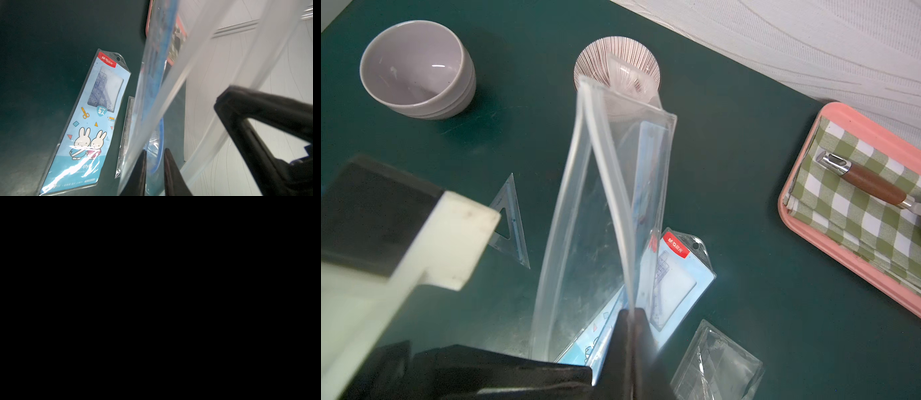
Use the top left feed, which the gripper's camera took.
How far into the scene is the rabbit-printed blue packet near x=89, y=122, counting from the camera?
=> Roughly 18.7 cm.
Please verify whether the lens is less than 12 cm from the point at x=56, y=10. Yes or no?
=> no
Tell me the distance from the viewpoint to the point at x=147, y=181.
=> 31.9 cm from the camera.
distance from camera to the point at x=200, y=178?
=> It's 65.0 cm away.
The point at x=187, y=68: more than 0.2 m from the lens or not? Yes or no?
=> no
